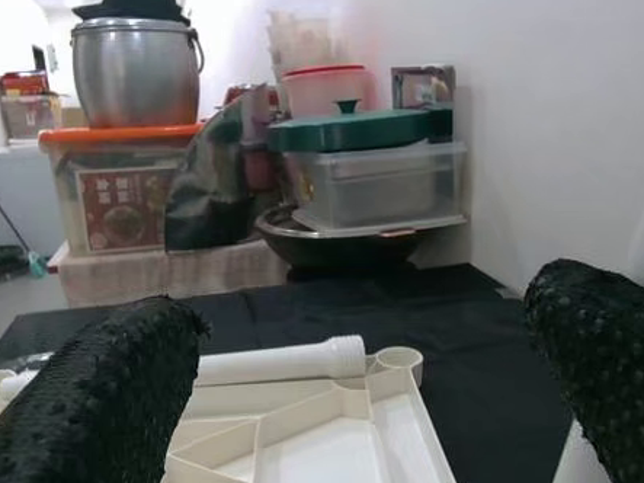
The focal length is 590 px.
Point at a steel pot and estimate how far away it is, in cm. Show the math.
Location: (135, 66)
Endpoints: (74, 72), (199, 72)
Size in the image = 199 - 74 = 125 px
Physical size ≈ 22.7 cm
Depth = focal length × physical size / size in the image = 590 × 22.7 / 125 = 107.1 cm
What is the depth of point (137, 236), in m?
1.09
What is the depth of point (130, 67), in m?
1.08
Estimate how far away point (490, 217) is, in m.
0.93
